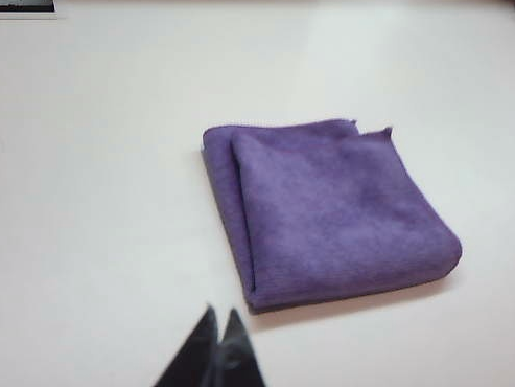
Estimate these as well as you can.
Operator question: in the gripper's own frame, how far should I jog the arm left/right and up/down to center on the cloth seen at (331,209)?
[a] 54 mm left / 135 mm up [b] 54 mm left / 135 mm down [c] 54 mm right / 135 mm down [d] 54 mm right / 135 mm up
c
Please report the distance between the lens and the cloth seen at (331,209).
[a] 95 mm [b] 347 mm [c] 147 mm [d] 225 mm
b
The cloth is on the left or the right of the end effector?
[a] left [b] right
b
